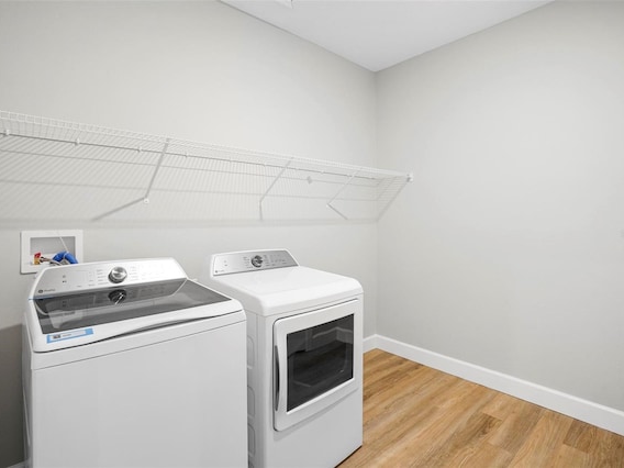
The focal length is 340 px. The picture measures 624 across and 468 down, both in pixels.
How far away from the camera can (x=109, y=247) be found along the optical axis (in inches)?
66.6

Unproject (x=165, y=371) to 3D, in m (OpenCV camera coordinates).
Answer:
(-0.47, 0.44, 1.08)

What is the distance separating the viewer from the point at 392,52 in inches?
108

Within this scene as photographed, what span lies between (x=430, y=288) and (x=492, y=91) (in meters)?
1.52

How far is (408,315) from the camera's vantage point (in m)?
2.93

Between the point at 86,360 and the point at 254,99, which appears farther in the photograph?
the point at 254,99

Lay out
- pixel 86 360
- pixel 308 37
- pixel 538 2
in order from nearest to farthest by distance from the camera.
pixel 86 360, pixel 538 2, pixel 308 37

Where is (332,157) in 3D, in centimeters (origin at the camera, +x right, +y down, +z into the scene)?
(17, -62, 277)

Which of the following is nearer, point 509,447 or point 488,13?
point 509,447

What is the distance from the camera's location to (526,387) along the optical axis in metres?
2.28

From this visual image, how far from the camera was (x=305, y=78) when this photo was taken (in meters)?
2.56

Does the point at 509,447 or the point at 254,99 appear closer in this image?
the point at 509,447

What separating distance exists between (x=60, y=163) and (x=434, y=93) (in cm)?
256

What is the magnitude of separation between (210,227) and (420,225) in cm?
170

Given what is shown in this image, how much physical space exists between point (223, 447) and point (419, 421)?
4.32 feet

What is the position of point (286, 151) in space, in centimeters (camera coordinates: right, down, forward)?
(-19, -60, 244)

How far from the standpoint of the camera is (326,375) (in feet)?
5.27

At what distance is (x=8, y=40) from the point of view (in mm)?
1423

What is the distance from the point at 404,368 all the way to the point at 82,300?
2334mm

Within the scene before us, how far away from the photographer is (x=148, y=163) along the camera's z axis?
71.4 inches

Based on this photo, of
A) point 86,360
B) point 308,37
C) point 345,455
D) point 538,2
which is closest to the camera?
point 86,360

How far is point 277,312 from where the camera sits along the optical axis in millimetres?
1399

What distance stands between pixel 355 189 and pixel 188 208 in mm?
1497
